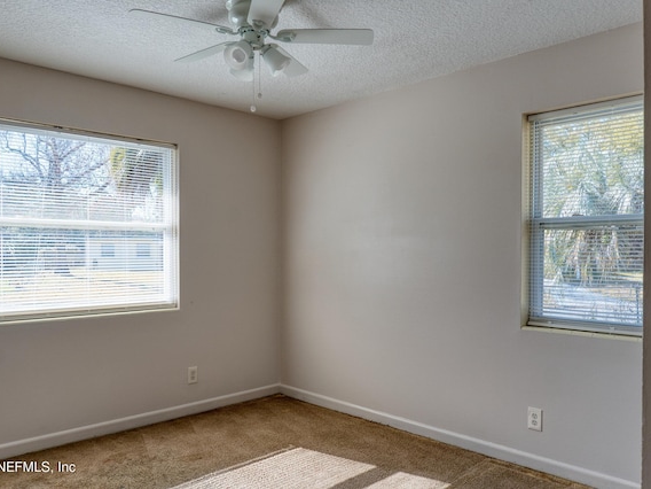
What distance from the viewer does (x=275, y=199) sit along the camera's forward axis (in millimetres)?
4544

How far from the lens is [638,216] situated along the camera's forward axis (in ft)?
8.57

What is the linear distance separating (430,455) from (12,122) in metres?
3.40

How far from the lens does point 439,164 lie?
3.39m

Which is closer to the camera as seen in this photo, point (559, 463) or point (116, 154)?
point (559, 463)

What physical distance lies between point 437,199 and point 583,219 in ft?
3.05

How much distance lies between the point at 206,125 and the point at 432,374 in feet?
8.60

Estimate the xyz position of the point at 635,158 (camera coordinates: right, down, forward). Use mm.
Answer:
(1647, -454, 2633)

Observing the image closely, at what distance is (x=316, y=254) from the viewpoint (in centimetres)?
426

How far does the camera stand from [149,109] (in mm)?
3691

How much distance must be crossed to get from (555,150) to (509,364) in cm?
132

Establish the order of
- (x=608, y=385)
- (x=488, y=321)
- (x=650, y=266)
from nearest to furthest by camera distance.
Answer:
(x=650, y=266) < (x=608, y=385) < (x=488, y=321)

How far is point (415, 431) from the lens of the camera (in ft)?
11.4

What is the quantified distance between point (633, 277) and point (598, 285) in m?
0.18

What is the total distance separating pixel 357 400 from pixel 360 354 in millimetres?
368

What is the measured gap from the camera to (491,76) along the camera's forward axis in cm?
313

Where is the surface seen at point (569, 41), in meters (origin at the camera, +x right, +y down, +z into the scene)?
(1.38, -1.14, 2.79)

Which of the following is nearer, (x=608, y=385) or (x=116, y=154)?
(x=608, y=385)

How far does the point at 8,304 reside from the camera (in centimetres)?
310

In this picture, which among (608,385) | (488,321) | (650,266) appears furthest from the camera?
(488,321)

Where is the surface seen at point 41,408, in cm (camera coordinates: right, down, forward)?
(-185, 106, 316)

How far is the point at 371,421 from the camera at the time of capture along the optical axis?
3.73 meters

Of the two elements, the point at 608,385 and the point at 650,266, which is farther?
the point at 608,385
